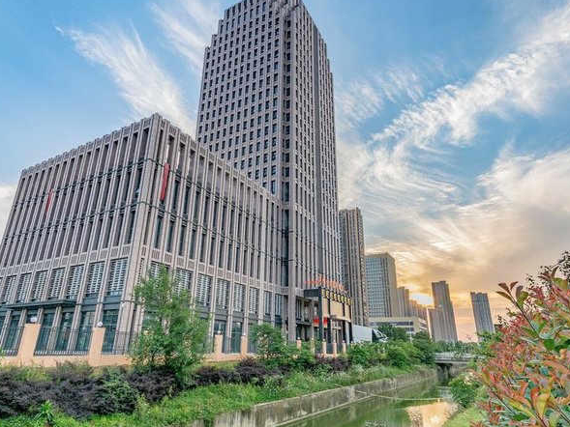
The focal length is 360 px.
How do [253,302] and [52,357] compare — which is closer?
[52,357]

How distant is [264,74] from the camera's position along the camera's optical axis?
59.3 m

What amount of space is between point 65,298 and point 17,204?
1648 cm

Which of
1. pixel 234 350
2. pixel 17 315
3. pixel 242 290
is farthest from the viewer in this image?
pixel 242 290

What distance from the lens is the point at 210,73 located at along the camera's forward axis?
6451 centimetres

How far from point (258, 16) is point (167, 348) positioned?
6375 centimetres

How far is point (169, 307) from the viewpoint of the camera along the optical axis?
16.5m

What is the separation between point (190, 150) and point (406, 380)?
33539 mm

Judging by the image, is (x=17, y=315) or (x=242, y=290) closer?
(x=17, y=315)

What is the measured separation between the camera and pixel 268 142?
55038mm

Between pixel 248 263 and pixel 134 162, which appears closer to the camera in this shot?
pixel 134 162

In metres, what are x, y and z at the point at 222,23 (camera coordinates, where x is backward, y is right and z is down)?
(-68.03, -12.13, -36.18)

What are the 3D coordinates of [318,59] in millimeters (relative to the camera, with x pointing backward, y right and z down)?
(-70395, 6277, -29746)

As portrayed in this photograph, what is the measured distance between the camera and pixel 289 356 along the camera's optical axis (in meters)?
23.9

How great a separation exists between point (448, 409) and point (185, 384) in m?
19.0

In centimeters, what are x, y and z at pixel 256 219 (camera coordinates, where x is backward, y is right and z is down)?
(-4467, -360, 75)

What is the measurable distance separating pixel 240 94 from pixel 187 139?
27550mm

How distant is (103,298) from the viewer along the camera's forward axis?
27.9 m

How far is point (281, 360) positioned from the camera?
76.7ft

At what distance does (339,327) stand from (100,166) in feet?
128

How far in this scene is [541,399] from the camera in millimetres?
2220

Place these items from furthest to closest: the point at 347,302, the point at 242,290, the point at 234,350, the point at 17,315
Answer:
the point at 347,302 → the point at 242,290 → the point at 17,315 → the point at 234,350

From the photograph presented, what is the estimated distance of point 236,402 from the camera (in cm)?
1649
